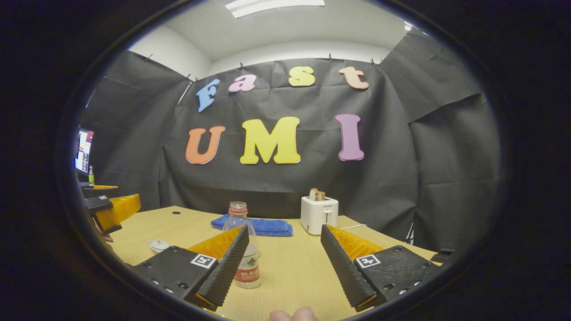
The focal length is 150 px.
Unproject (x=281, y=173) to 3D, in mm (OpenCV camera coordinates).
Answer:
(-12, -8, 796)

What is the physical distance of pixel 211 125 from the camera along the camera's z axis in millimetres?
897

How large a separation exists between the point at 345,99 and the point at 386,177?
1.966ft

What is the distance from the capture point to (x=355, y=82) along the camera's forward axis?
751mm

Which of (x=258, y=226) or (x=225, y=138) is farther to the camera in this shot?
(x=225, y=138)

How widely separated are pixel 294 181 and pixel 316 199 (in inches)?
7.95

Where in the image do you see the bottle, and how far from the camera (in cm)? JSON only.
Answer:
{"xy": [249, 274], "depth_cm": 19.7}

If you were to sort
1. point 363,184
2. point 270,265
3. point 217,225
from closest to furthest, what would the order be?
point 270,265 < point 217,225 < point 363,184

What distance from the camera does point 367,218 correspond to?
70.1 cm

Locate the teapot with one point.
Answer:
(158, 245)

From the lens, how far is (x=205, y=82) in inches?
38.52

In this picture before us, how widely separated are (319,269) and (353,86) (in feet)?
3.718

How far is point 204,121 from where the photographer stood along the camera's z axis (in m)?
0.911

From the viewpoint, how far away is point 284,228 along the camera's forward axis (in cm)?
57.0

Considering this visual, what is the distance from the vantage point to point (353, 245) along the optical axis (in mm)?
97

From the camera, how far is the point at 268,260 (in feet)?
1.091

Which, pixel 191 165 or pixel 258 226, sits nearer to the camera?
pixel 258 226

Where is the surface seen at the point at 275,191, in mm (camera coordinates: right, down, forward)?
(-46, 104, 790)

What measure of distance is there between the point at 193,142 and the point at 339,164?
3.189ft
